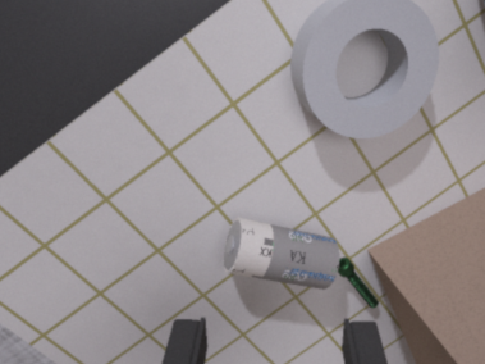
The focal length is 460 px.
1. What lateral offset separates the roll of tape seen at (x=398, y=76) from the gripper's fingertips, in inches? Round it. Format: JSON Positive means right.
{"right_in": 2}
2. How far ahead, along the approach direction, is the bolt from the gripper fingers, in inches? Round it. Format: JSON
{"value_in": 3}
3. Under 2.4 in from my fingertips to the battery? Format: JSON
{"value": true}
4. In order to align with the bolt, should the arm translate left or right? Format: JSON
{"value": "right"}
